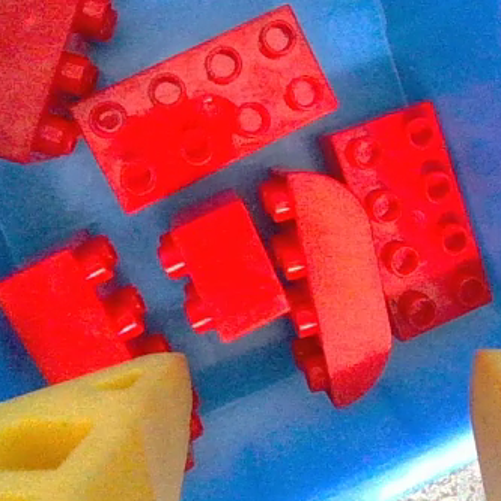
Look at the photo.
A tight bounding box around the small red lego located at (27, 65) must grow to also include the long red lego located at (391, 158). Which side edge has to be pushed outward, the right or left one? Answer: right
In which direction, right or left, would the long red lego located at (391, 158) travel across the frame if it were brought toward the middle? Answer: left
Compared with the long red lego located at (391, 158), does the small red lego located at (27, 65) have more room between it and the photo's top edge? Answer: no
